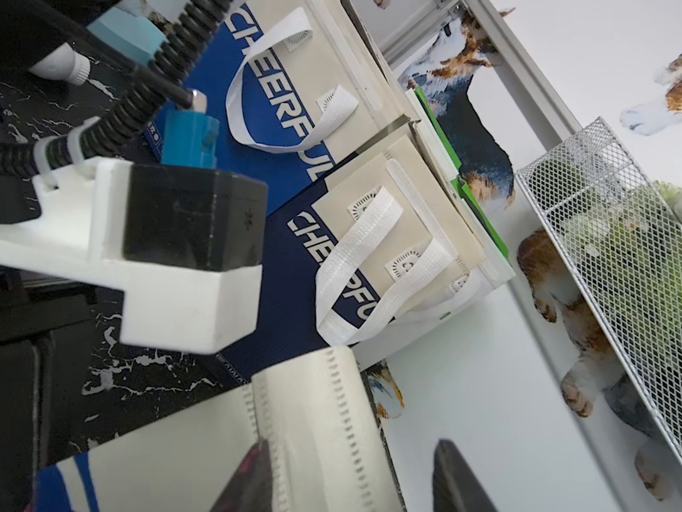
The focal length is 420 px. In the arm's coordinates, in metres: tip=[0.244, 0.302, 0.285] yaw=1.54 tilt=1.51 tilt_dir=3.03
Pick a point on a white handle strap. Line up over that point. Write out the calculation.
White handle strap: at (295, 31)
Spot straight below the gripper: (358, 461)
Gap right in the image ≈ -0.054 m
Gap up in the image ≈ 0.390 m
Image right, in the arm's axes = (cos(yaw), sin(yaw)) = (cos(1.54), sin(1.54)) = (0.031, 1.000)
Image up, in the arm's axes = (-sin(yaw), cos(yaw)) = (-1.000, 0.031)
Move = gap right × image right + gap up × image up = -0.054 × (0.031, 1.000) + 0.390 × (-1.000, 0.031) = (-0.392, -0.042) m
New position = tip + move = (0.244, 0.302) + (-0.392, -0.042) = (-0.148, 0.260) m
Length of the move = √((-0.392)² + (-0.042)²) = 0.394 m
Lined up before moving (within 0.02 m)? 0.394 ≥ 0.02, so no
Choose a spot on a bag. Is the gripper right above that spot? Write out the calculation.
Bag: at (295, 86)
Spot straight below the gripper: (358, 461)
Gap right in the image ≈ -0.019 m
Gap up in the image ≈ 0.379 m
Image right, in the arm's axes = (cos(yaw), sin(yaw)) = (cos(1.54), sin(1.54)) = (0.031, 1.000)
Image up, in the arm's axes = (-sin(yaw), cos(yaw)) = (-1.000, 0.031)
Move = gap right × image right + gap up × image up = -0.019 × (0.031, 1.000) + 0.379 × (-1.000, 0.031) = (-0.380, -0.007) m
New position = tip + move = (0.244, 0.302) + (-0.380, -0.007) = (-0.136, 0.295) m
Length of the move = √((-0.380)² + (-0.007)²) = 0.380 m
Lined up (within 0.02 m)? 0.380 ≥ 0.02, so no
